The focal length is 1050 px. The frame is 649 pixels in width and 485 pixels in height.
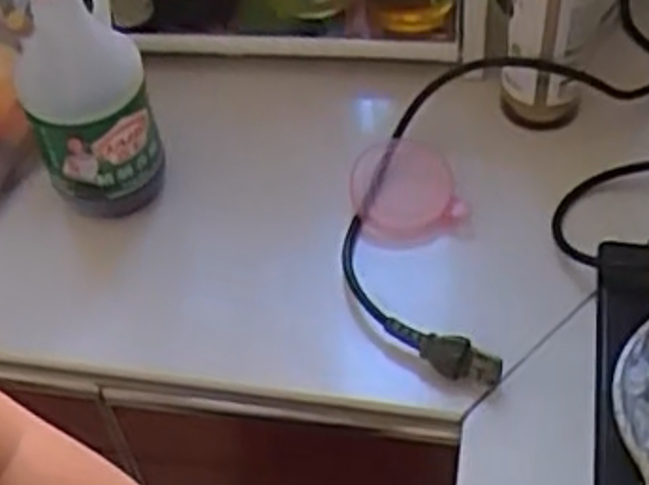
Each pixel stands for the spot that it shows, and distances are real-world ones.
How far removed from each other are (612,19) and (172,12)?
0.37 metres

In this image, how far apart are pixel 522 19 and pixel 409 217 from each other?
0.538ft

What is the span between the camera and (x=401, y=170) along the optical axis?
772 millimetres

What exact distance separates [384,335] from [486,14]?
1.098ft

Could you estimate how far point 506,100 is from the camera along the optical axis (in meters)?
0.82

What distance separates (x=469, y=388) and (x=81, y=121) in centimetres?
31.5

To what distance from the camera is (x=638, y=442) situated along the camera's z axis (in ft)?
1.83

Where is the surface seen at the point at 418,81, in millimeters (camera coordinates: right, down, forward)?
(78, -134, 869)

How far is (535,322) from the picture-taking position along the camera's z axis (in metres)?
0.73

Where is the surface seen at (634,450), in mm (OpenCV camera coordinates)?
(162, 109, 554)

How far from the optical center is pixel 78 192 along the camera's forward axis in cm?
77.0

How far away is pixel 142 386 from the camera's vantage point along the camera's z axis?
711 mm

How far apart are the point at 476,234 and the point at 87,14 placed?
311mm

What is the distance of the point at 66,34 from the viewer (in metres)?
0.69

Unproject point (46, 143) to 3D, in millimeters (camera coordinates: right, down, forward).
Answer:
(-198, -70, 740)

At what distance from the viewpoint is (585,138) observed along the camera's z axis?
2.708ft

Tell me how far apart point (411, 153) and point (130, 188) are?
0.21m

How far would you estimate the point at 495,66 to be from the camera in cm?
79.5
